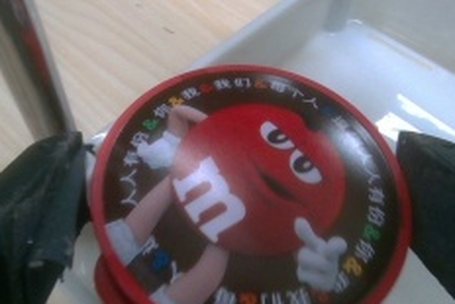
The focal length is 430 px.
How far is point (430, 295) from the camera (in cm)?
16.5
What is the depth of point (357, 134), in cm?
9.6
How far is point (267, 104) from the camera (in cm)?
9.8
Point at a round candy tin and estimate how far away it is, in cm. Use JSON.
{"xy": [250, 208], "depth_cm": 8.2}
